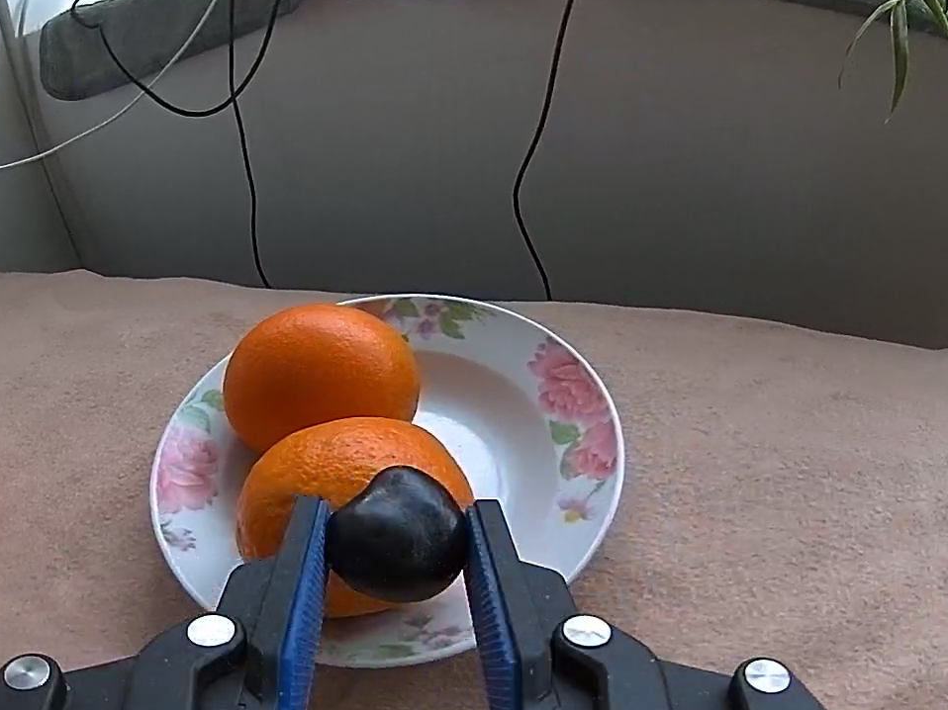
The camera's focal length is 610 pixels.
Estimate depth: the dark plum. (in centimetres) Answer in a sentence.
I'd estimate 10.9 cm.
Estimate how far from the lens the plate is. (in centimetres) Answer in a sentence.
The depth is 21.4 cm.
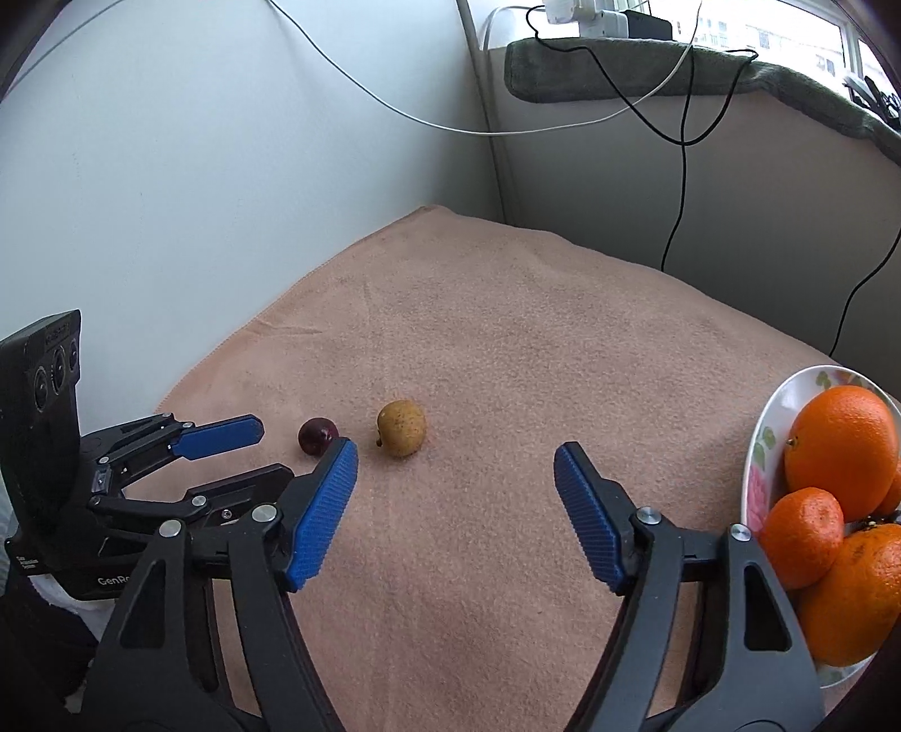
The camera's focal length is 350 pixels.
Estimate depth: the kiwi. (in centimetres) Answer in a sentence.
I'd estimate 17.5 cm.
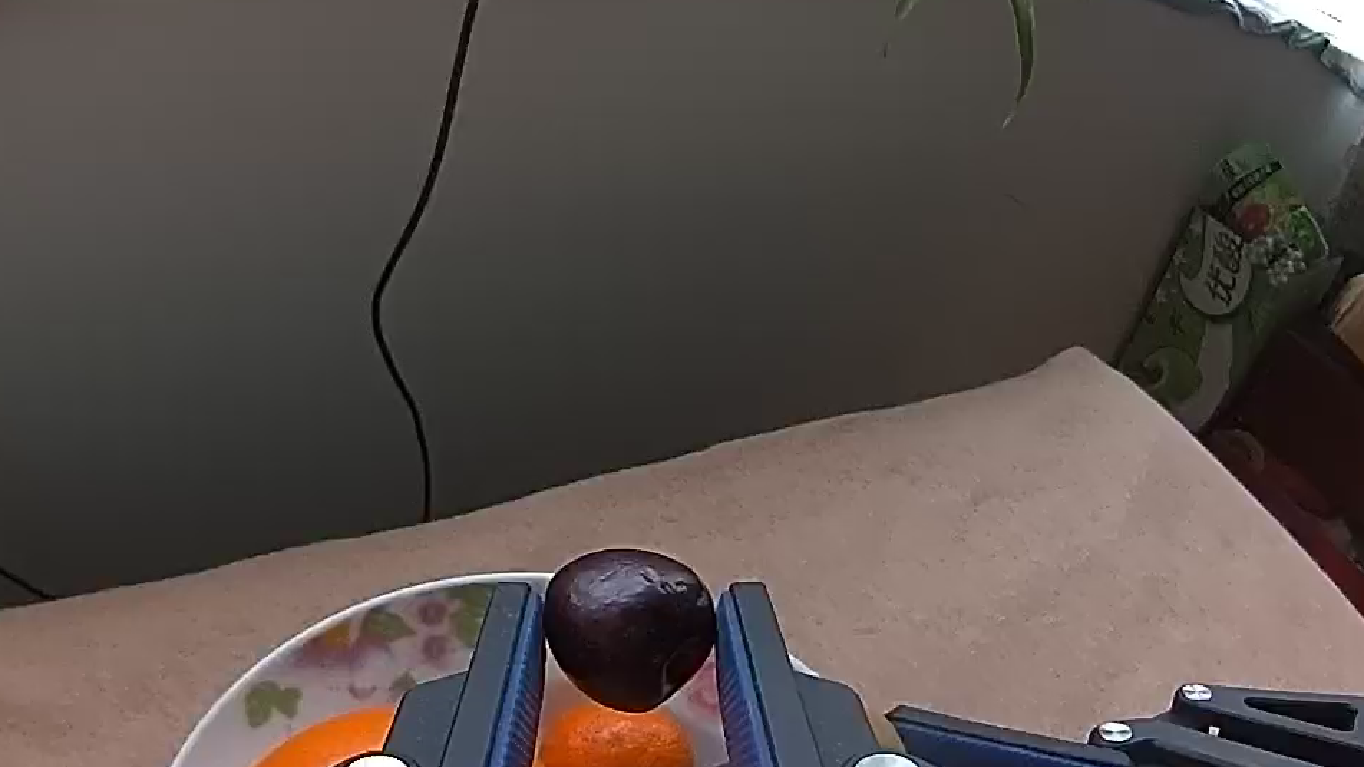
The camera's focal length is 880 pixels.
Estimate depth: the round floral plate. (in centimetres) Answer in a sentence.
I'd estimate 18.9 cm.
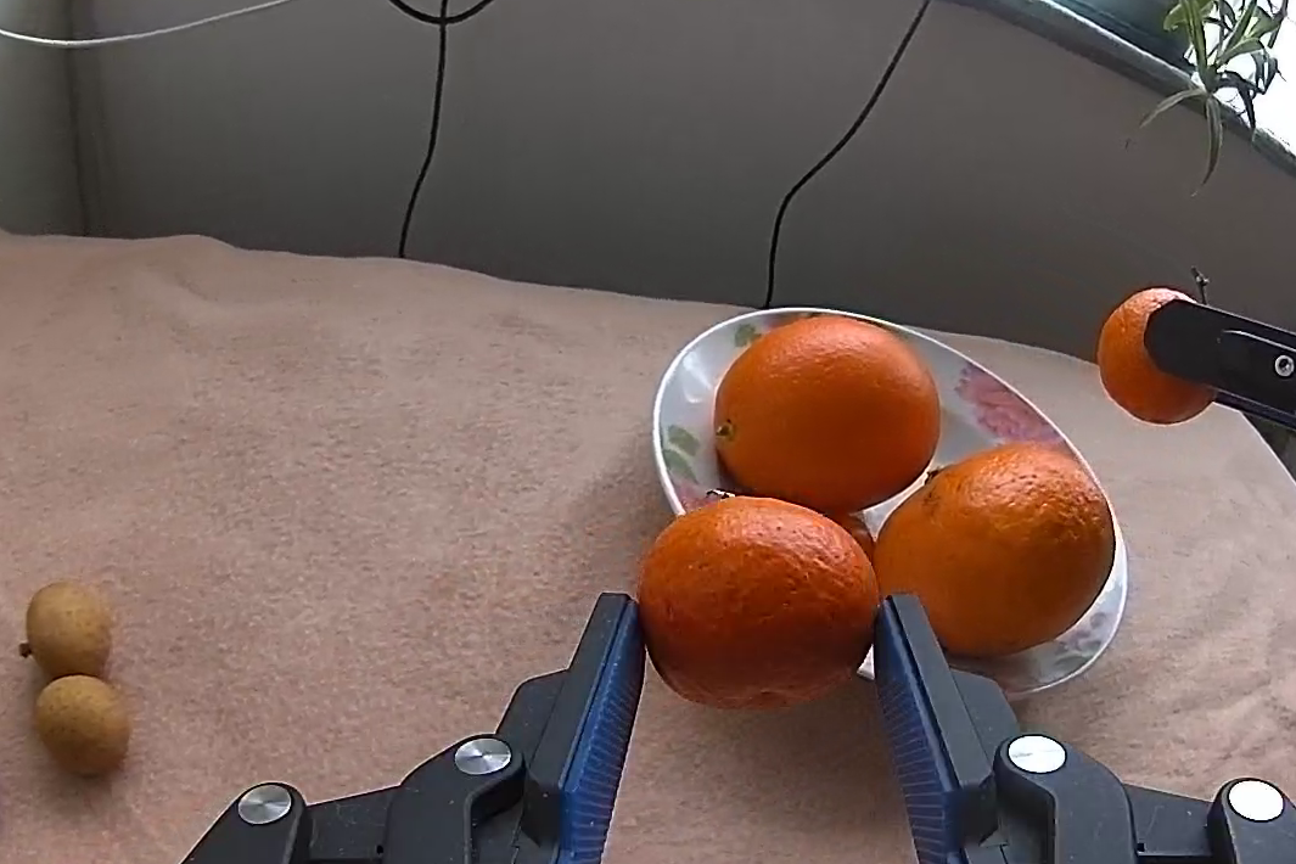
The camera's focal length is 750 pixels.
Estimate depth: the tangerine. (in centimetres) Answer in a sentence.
I'd estimate 10.8 cm.
